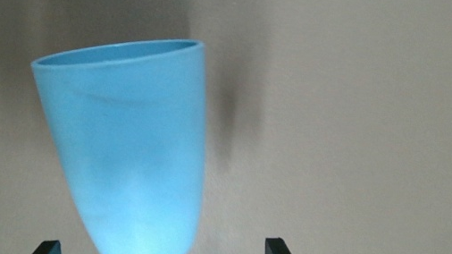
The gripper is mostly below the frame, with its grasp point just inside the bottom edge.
Should the hand be moved left or right to match up with the light-blue cup located at (124, 104)?
left
